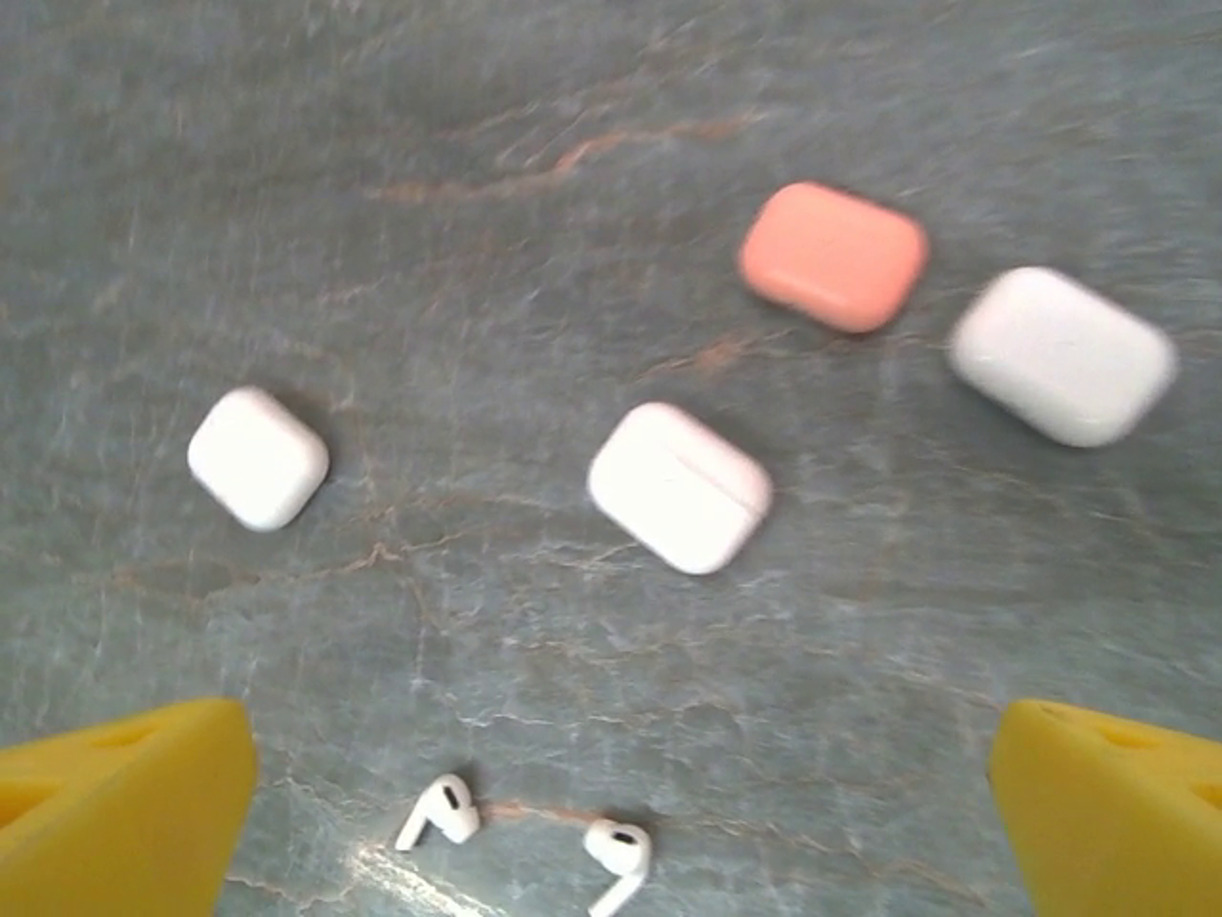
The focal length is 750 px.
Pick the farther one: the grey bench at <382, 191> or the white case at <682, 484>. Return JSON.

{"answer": "grey bench"}

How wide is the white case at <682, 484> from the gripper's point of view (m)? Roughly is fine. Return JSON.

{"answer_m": 0.06}

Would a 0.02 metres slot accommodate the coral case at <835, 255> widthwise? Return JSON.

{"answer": false}

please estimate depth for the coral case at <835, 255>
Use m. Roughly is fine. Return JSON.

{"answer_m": 0.26}

